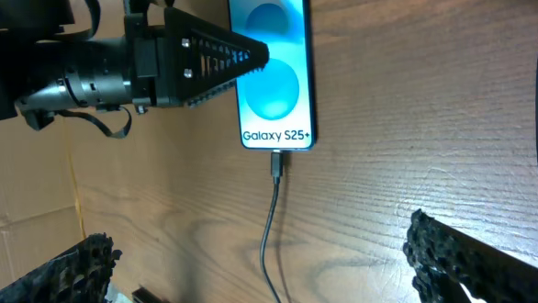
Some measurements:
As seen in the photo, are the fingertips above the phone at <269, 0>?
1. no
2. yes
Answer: 1.
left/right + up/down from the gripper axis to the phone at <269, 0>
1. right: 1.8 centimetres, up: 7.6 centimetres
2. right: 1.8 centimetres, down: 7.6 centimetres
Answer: 1.
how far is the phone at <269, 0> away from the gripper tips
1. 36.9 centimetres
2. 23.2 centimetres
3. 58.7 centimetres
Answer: 2.
